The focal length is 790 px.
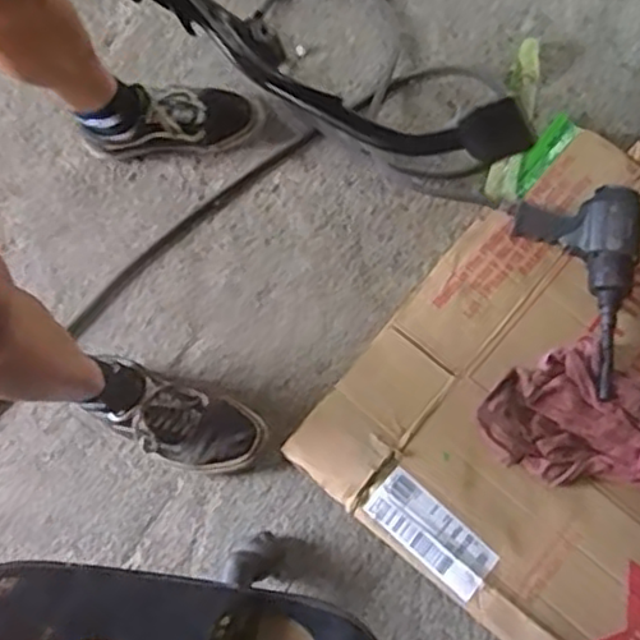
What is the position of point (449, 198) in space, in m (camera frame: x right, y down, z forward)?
(0.204, -0.192, 1.228)

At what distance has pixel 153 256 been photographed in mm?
1257

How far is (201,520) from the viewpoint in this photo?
1.122 metres

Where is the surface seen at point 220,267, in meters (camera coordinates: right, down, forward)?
(-0.152, -0.082, 1.231)

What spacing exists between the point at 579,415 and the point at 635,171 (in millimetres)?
419

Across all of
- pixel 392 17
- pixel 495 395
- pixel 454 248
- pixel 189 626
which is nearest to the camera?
pixel 189 626

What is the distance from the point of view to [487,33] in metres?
1.352

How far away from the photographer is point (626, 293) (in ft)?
3.658

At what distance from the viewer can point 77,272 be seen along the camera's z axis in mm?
1267

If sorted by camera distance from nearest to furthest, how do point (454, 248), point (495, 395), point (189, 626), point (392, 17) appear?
1. point (189, 626)
2. point (495, 395)
3. point (454, 248)
4. point (392, 17)

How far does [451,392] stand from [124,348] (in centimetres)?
48.8

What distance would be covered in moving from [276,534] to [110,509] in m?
0.236

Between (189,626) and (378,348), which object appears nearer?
(189,626)

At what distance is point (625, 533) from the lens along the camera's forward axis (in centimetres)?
103.6

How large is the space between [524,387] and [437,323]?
160 millimetres

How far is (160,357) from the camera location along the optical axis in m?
1.200

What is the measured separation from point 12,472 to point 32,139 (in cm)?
53.5

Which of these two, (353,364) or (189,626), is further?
(353,364)

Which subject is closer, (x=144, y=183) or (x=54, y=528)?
(x=54, y=528)

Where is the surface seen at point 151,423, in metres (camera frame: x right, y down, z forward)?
(-0.221, 0.135, 1.075)

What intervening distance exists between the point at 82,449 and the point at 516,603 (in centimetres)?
63.3

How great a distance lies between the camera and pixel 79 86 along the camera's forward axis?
105.0cm

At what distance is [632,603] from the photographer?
1.003 meters
